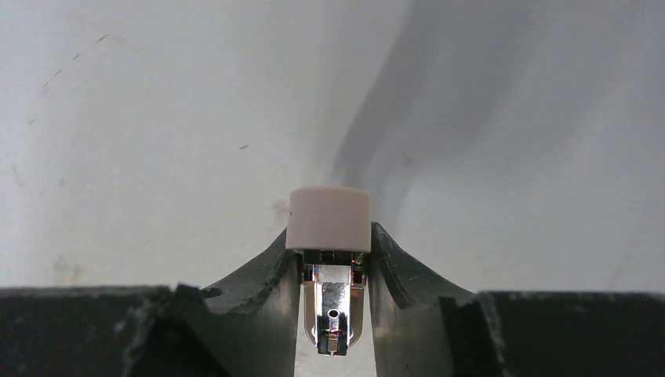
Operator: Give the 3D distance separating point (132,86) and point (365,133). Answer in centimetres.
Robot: Just about 13.1 centimetres.
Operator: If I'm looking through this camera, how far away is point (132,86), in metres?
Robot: Looks like 0.184 metres.
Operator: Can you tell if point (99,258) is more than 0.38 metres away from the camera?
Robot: no
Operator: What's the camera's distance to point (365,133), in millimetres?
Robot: About 168 millimetres.
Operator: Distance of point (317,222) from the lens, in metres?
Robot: Somewhere near 0.098 metres.
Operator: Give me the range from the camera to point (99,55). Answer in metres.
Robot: Approximately 0.185 metres.
